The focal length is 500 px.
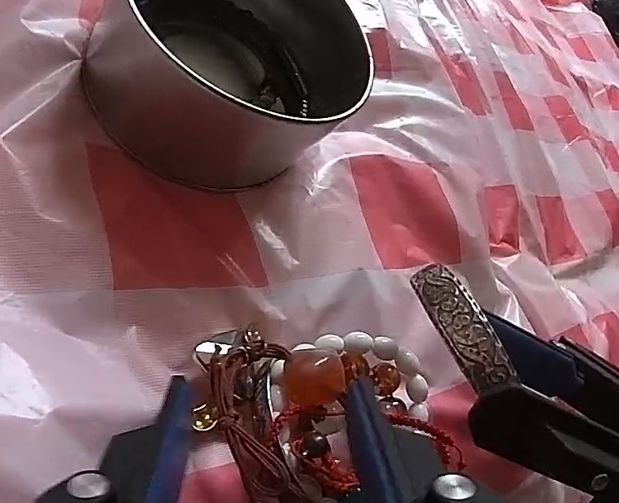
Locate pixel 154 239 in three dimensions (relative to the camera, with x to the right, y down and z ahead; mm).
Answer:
(-46, -4, 146)

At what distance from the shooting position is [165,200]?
15.6 centimetres

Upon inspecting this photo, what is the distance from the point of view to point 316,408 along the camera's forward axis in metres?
0.134

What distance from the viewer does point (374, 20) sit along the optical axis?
0.263 metres

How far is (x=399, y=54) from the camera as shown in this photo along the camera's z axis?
26.5 centimetres

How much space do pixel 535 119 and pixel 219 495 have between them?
1.311ft

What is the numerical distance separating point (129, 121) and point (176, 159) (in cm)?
2.0

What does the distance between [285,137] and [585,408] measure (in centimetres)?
15.5

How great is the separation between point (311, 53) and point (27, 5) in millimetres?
112

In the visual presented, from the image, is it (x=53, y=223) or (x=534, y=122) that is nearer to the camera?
(x=53, y=223)

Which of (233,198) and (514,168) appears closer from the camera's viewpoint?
(233,198)

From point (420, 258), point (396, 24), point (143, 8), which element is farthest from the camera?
point (396, 24)

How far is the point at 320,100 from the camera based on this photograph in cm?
18.7

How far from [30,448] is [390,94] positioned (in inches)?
9.04

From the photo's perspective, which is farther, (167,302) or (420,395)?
(420,395)

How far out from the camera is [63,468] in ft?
0.309

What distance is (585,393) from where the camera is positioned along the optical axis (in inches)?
6.85

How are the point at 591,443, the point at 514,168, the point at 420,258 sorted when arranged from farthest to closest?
1. the point at 514,168
2. the point at 420,258
3. the point at 591,443

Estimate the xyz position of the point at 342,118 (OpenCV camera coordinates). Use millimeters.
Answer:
(11, -42, 155)

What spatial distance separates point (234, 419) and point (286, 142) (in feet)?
0.279

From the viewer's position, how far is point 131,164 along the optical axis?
154 mm

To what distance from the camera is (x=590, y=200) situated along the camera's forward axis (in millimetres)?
401

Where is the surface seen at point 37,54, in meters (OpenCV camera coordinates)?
(-0.089, -0.067, 0.141)
